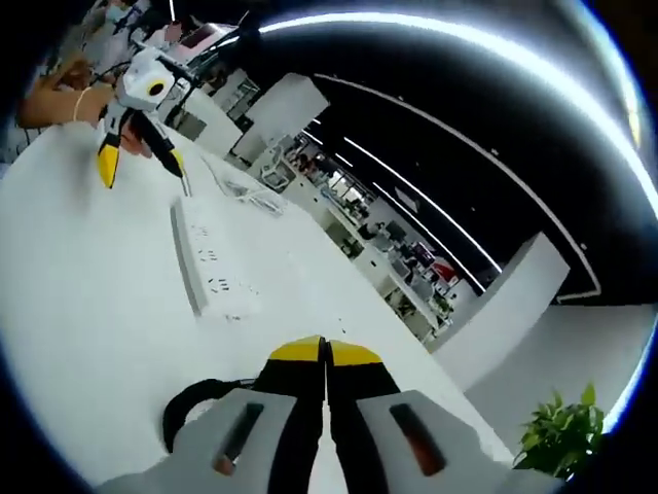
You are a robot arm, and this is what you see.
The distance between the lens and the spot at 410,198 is 201.1 inches.
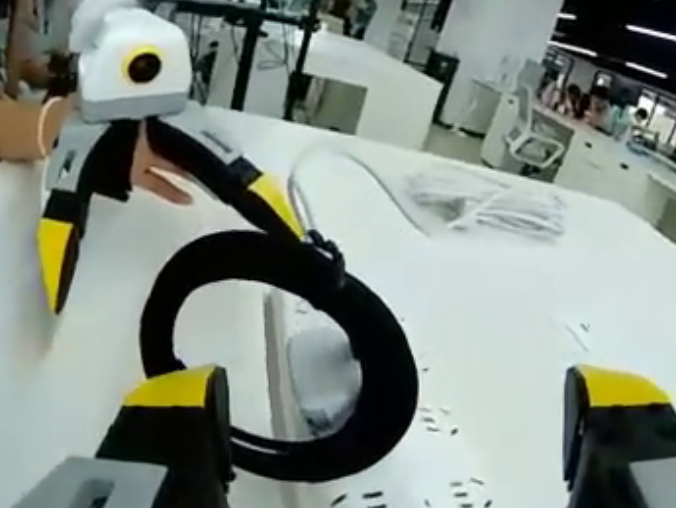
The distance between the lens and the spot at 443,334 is 12.2 inches.
